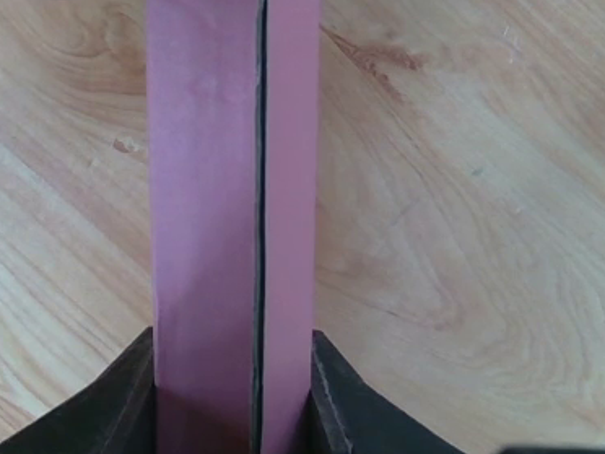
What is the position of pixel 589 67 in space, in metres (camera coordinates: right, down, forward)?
(0.070, -0.039, 0.181)

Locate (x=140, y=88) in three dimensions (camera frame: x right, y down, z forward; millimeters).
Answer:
(-41, -35, 176)

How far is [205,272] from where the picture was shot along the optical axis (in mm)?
101

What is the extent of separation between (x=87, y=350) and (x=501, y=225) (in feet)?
0.375

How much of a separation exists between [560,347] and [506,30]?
0.271 feet

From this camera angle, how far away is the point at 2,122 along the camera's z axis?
17.5 cm

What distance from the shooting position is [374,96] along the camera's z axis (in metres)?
0.179

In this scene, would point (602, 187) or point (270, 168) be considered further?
point (602, 187)

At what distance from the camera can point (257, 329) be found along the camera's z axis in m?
0.101

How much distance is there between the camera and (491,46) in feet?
0.587

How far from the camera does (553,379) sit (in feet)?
0.628

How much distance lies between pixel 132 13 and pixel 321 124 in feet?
0.179

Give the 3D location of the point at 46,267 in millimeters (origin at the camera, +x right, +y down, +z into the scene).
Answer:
(-69, 11, 180)

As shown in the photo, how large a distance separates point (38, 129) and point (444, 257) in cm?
11.0

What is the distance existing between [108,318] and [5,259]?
1.24 inches

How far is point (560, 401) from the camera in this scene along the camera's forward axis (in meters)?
0.192

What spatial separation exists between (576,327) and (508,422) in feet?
0.102

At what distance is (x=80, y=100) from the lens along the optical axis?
0.175 meters

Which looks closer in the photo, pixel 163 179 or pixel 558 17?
pixel 163 179

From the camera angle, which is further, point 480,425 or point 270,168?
point 480,425

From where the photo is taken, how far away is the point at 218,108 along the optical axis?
9.8cm
